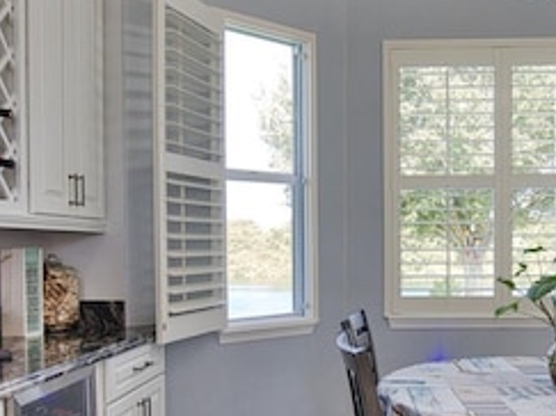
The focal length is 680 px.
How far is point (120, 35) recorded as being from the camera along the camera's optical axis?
317cm

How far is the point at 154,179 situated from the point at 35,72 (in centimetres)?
60

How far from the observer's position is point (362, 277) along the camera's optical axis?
12.7ft

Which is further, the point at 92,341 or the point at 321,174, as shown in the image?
the point at 321,174

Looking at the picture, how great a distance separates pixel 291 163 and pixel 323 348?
1048mm

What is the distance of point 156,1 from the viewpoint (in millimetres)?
2840

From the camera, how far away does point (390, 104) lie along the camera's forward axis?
12.8 ft

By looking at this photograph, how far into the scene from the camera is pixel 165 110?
115 inches

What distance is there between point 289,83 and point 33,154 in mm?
1659

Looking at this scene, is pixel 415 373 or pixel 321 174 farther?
pixel 321 174

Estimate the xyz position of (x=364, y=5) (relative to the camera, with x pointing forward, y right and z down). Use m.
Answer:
(3.95, 0.51, -1.15)

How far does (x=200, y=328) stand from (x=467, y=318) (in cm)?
163

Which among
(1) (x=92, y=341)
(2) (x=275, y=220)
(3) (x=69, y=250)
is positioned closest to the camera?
(1) (x=92, y=341)

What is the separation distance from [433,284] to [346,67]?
52.9 inches

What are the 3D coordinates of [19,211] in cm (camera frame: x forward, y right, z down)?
(245, -88, 2)

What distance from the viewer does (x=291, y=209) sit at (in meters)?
3.77

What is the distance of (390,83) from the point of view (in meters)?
3.90

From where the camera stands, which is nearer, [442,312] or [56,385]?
[56,385]

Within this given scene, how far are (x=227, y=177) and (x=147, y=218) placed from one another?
52 centimetres

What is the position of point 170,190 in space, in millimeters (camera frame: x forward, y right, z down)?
(2931, -442, -65)

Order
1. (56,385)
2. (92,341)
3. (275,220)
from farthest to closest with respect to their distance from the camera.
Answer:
(275,220), (92,341), (56,385)

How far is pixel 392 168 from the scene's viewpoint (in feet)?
12.7

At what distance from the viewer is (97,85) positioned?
10.1 ft
